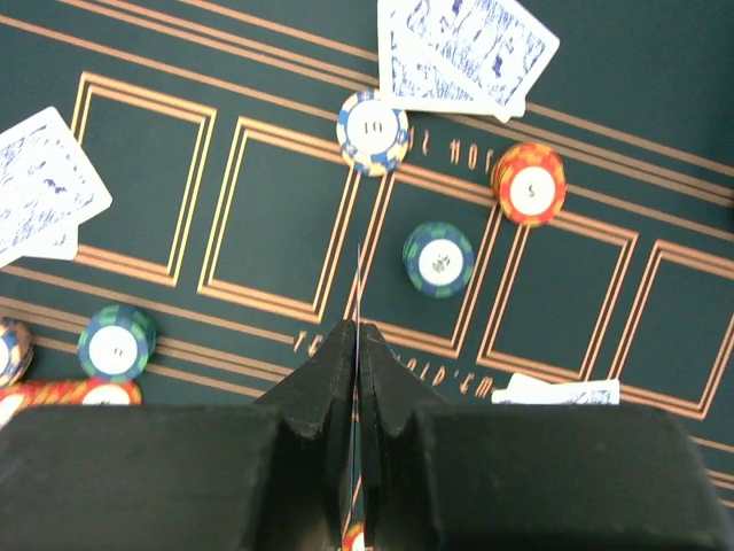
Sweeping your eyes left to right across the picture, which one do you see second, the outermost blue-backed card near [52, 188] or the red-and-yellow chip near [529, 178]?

the red-and-yellow chip

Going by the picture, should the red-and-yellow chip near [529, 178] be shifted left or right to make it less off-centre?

left

